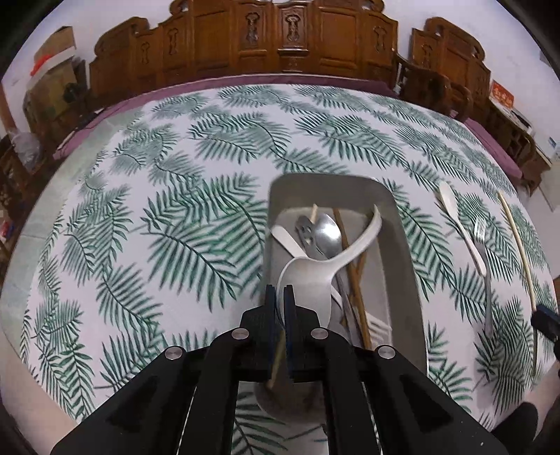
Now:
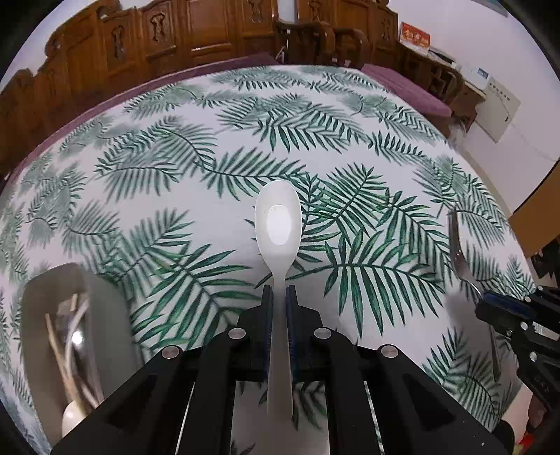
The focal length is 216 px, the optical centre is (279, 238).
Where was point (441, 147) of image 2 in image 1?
[514, 199]
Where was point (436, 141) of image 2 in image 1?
[512, 194]
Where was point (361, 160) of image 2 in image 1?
[477, 193]
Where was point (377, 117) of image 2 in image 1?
[481, 168]
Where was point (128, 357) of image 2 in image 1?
[388, 254]
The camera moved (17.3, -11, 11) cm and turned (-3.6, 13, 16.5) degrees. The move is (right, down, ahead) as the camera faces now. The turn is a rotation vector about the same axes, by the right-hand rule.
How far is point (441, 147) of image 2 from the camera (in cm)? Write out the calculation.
In image 1: (514, 199)
Lens distortion: too large to triangulate
Depth ~ 28.5 cm
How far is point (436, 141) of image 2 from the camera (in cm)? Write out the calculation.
In image 1: (512, 194)
Lens distortion: too large to triangulate
Depth ~ 29.3 cm
